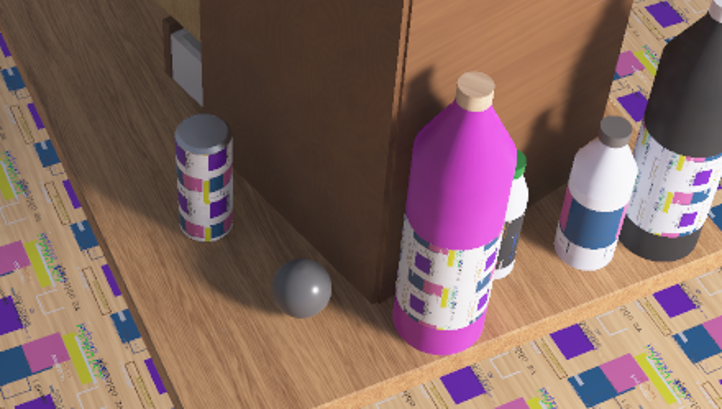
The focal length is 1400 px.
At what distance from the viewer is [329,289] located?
1.317 metres

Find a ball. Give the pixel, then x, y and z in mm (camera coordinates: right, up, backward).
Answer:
[301,288], at (-55, -77, -1300)

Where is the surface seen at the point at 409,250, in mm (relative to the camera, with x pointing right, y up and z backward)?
(43, -41, -1241)

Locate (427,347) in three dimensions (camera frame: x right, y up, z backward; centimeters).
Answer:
(6.2, -13.3, -131.5)

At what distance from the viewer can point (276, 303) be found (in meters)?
1.318

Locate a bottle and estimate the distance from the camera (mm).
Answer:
[453, 220], 1176 mm

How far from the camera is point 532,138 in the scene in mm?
1356

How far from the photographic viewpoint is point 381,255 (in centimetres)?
130.4

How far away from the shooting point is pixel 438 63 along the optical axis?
1.151 meters

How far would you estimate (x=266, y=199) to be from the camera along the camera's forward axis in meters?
1.433

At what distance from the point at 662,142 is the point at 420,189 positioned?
0.875 feet

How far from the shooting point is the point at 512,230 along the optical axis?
133.3cm

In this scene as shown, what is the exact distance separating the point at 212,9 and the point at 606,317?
3.696ft

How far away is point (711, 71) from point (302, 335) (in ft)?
1.472

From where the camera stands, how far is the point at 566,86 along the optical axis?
1.335 meters
